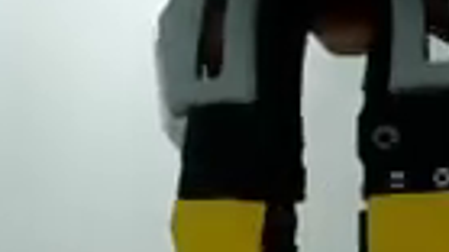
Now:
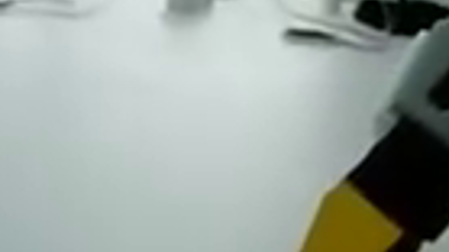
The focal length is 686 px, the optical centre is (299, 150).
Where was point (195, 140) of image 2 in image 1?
hidden
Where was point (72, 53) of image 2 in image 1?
out of view
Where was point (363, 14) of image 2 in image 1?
out of view
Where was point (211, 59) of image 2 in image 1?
out of view
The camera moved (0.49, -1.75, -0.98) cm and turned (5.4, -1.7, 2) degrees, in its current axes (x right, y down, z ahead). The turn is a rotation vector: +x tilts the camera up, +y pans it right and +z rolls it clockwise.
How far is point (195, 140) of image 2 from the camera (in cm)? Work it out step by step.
Match in image 1: hidden, so can't triangulate
Estimated depth: about 77.0 cm
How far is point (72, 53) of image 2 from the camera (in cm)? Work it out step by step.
Match in image 1: out of view, so can't triangulate
Estimated depth: about 99.7 cm
